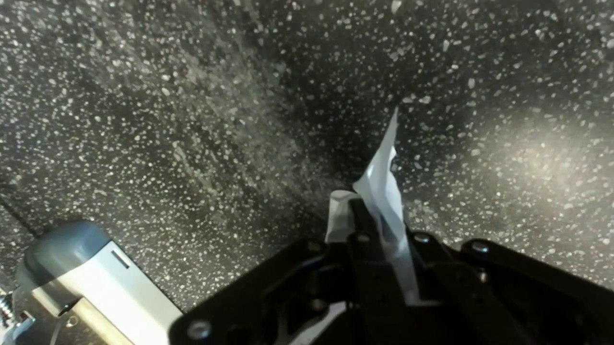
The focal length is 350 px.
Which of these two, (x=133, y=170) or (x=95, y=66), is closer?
(x=95, y=66)

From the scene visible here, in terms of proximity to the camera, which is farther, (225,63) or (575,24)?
(225,63)

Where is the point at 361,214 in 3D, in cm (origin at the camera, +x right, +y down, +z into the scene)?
(2.2, 1.7, 14.8)

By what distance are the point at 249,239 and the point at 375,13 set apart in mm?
137

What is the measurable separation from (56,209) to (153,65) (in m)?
0.130

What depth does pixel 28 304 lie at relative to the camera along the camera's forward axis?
7.97 inches

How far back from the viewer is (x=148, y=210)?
213 millimetres

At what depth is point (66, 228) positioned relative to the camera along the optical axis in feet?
0.739

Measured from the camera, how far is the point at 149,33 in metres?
0.162

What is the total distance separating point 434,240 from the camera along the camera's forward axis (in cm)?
12.7

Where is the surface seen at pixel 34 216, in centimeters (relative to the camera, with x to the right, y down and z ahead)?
(-18.3, 2.8, 23.5)

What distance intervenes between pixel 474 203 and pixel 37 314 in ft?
0.816

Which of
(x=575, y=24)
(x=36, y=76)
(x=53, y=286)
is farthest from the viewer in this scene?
(x=53, y=286)

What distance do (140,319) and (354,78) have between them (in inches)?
8.18

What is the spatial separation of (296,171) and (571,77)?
121 millimetres

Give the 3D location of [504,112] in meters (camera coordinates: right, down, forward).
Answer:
(0.082, -0.026, 0.147)

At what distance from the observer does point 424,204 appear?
0.173 metres

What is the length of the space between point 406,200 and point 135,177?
15.1 cm

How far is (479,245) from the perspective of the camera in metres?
0.122

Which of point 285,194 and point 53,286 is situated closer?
point 285,194

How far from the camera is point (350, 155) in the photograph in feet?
0.554

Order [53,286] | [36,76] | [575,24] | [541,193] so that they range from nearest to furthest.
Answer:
[575,24]
[541,193]
[36,76]
[53,286]

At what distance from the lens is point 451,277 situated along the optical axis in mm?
98
